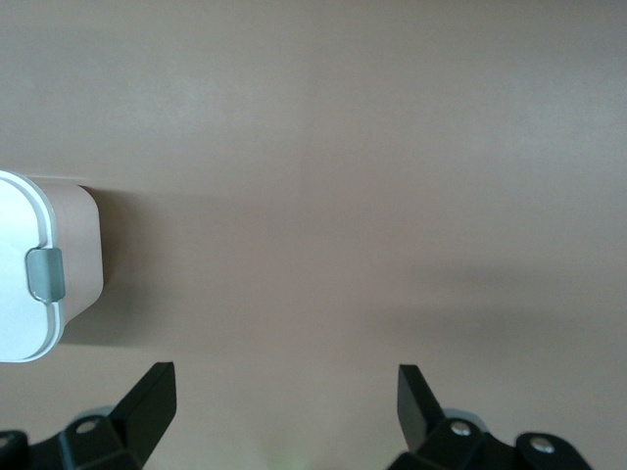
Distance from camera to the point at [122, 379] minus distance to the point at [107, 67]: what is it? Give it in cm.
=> About 9.3 cm.
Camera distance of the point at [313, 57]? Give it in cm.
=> About 52.9 cm.
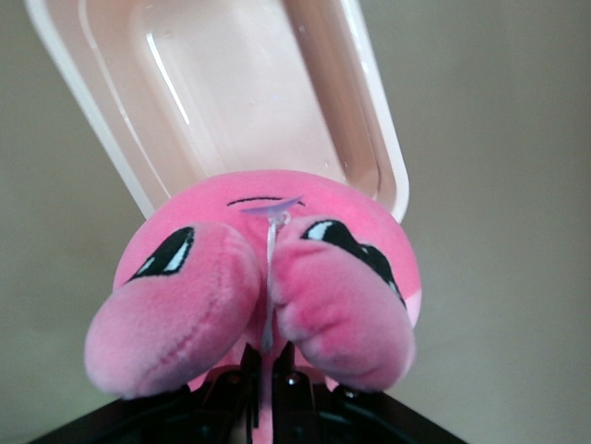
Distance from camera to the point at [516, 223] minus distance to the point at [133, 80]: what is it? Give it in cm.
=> About 12.7 cm.
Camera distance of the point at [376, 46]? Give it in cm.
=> About 41.3 cm.
